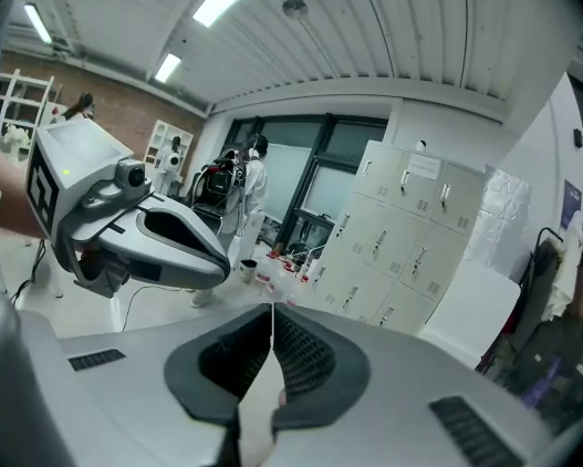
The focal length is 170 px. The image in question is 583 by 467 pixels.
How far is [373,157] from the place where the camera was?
1196 millimetres

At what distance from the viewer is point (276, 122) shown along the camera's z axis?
297.9 cm

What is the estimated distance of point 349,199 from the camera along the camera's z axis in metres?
1.303

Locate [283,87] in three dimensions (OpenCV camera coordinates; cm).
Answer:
(-6.9, -243.0, 222.8)

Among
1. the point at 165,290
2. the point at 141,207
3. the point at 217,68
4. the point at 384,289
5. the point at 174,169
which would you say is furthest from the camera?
the point at 174,169

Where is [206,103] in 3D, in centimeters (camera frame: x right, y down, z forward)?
(-234.2, -368.5, 356.0)

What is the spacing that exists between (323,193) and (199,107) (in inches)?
171.40

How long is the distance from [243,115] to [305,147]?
2099 mm

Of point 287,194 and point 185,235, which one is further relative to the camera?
point 287,194

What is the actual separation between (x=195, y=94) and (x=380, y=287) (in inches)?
216.61

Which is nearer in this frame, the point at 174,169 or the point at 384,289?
the point at 384,289

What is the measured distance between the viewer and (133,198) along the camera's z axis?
11.2 centimetres

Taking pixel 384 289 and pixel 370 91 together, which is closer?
pixel 384 289

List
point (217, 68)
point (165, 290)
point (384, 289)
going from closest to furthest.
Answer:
1. point (384, 289)
2. point (165, 290)
3. point (217, 68)

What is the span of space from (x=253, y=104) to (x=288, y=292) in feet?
11.343

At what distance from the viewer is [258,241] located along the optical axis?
2656 millimetres

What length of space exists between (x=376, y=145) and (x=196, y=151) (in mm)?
4864

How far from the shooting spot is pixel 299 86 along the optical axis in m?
2.057

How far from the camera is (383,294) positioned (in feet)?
3.709

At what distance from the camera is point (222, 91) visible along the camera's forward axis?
9.193 feet

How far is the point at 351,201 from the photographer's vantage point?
4.238 ft

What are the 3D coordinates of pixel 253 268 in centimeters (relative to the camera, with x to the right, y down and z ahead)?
(-47.6, 45.3, 209.5)

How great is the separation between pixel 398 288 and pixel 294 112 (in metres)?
2.967
